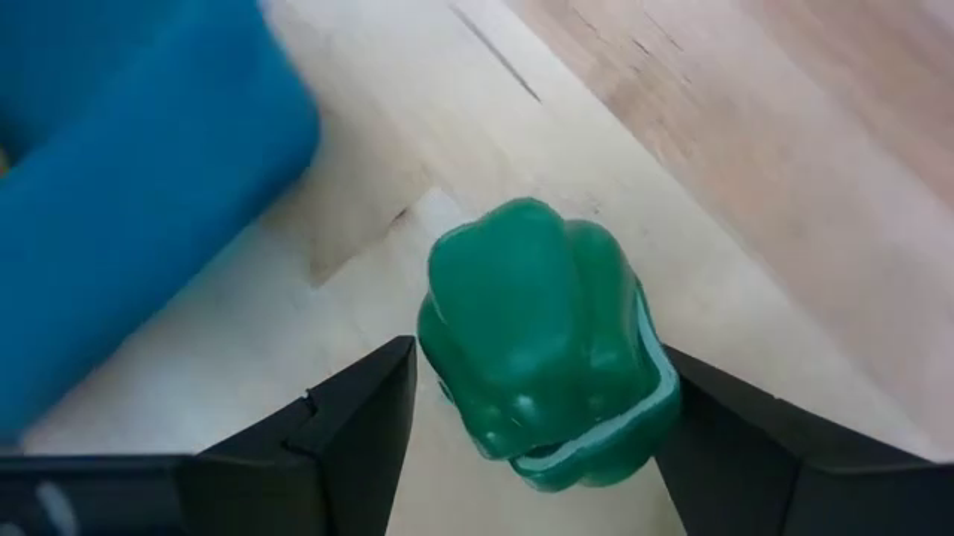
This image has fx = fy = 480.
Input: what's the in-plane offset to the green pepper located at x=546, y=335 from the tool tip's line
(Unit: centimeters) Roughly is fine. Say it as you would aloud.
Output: Right zero centimetres, then up two centimetres.
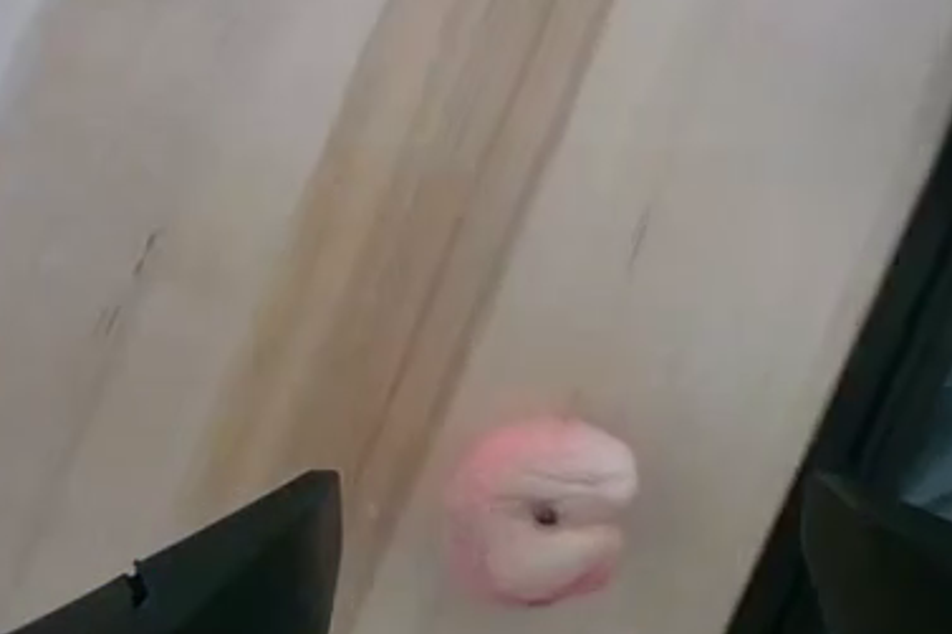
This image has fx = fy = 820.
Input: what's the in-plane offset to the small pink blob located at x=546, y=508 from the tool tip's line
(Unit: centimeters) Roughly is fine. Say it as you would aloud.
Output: Left zero centimetres, then down three centimetres.
